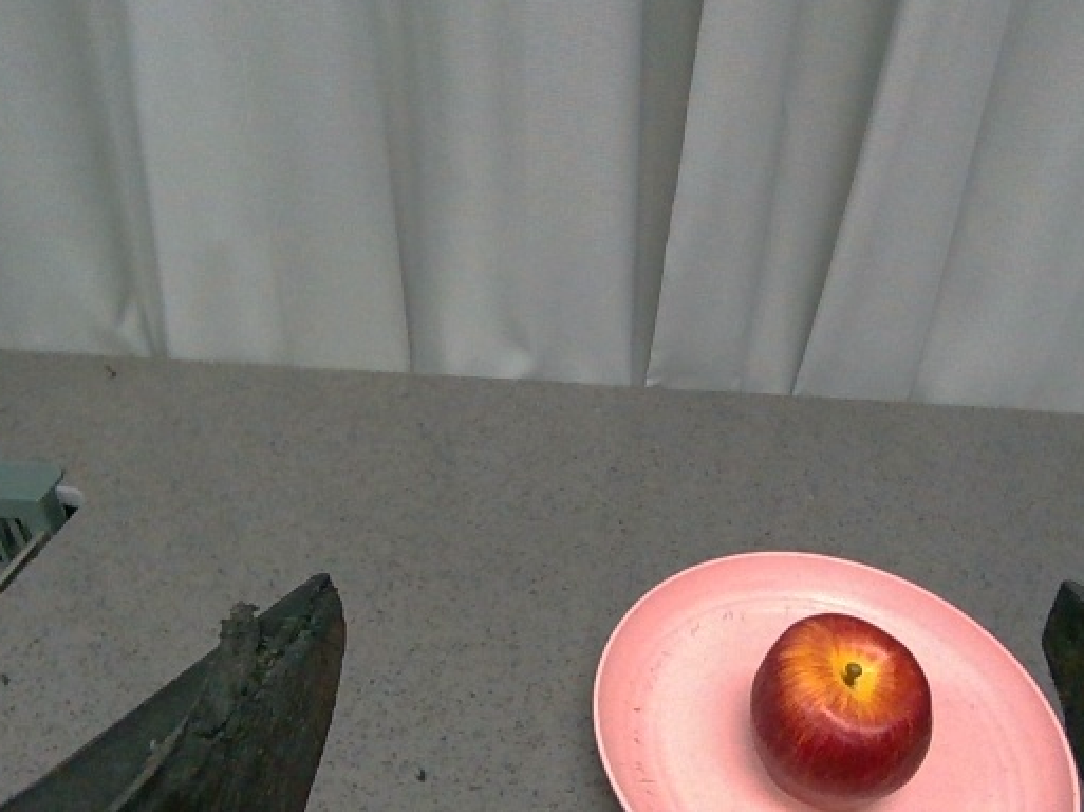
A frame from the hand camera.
<question>Give your best guess for how wide the apple located at (842, 705) is. In inches, please. Tell me briefly.</question>
<answer>The physical width of the apple located at (842, 705) comes out to 3.0 in.</answer>
<question>Checking: how far is the apple located at (842, 705) from my camera right now, in inches? Tell me briefly.</question>
<answer>Looking through the camera, the apple located at (842, 705) is about 13.7 in away.</answer>
